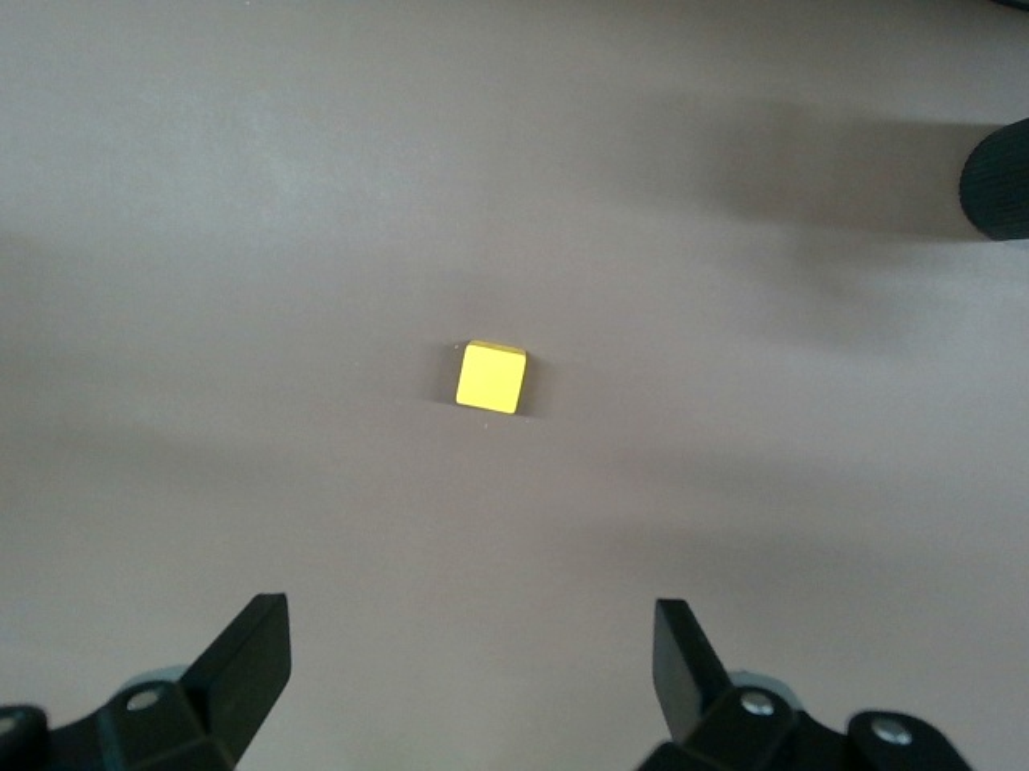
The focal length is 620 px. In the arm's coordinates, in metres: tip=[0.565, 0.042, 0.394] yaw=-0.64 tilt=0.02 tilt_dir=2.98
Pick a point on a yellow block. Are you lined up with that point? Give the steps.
Yellow block: pixel (491, 378)
Going straight down, the gripper lands at: (508, 407)
Error right in the picture ≈ -0.014 m
Error up in the picture ≈ 0.024 m
Picture right, in the arm's axes = (cos(yaw), sin(yaw)) = (cos(-0.64), sin(-0.64)) = (0.802, -0.597)
Picture up, in the arm's axes = (-sin(yaw), cos(yaw)) = (0.597, 0.802)
Move = error right × picture right + error up × picture up = -0.014 × (0.802, -0.597) + 0.024 × (0.597, 0.802) = (0.003, 0.028) m
New position = tip + move = (0.565, 0.042) + (0.003, 0.028) = (0.568, 0.070) m
Distance to move = √(0.003² + 0.028²) = 0.028 m
Lined up (within 0.02 m)? 0.028 ≥ 0.02, so no
